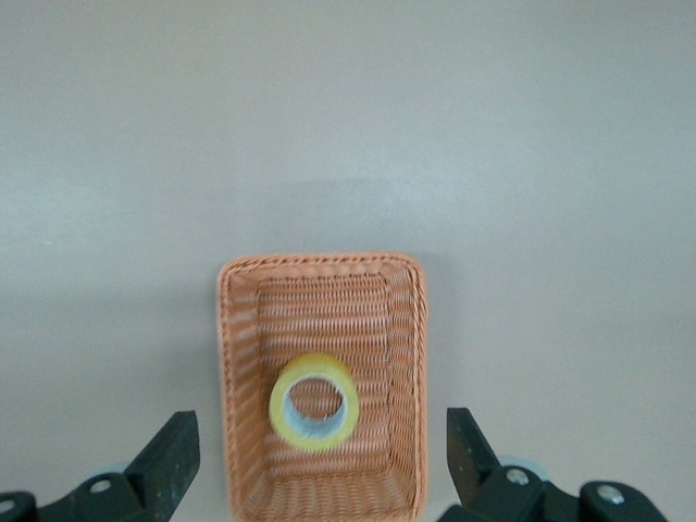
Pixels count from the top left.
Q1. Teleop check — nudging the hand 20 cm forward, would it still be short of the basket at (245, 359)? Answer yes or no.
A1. yes

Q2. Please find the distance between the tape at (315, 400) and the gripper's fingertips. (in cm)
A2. 40.3 cm

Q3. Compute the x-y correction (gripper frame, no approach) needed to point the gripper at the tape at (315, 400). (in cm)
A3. 3.1 cm to the left; 16.3 cm down

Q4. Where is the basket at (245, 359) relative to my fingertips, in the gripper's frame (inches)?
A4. 4.5 in to the left; 3.9 in down; 13.4 in forward

